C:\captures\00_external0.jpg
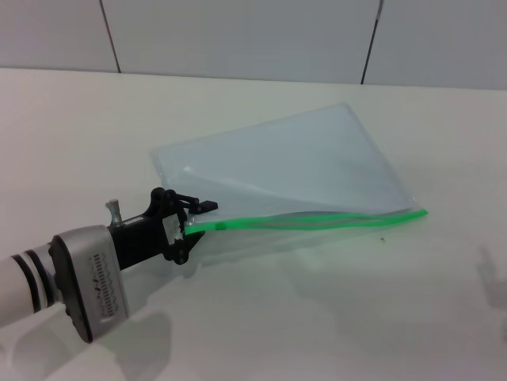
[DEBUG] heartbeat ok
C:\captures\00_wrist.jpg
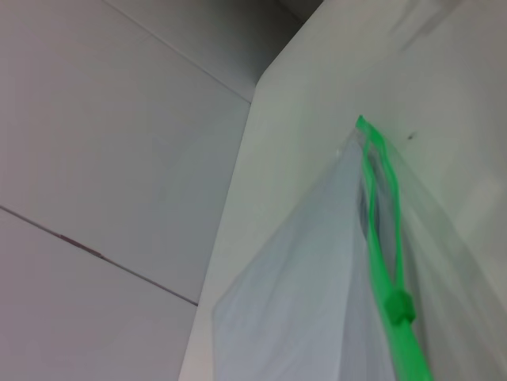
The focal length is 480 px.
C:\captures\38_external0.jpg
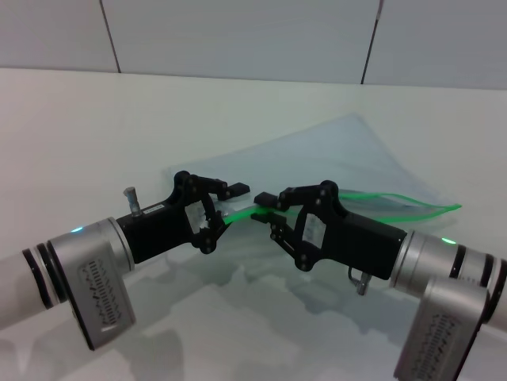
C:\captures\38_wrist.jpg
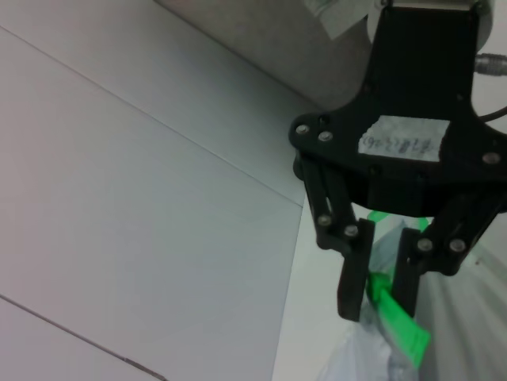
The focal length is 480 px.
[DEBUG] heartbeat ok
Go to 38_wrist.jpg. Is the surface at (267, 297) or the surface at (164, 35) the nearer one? the surface at (267, 297)
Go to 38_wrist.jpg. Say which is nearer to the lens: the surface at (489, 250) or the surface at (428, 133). the surface at (428, 133)
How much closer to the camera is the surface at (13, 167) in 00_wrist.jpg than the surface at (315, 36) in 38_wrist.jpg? 44.4 cm
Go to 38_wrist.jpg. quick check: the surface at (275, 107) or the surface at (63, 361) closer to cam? the surface at (63, 361)
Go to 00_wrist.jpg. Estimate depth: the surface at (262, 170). ~61.0 cm
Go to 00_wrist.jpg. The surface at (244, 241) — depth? ~54.0 cm
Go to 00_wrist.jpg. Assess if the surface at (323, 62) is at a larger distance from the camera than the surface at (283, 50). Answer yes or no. no
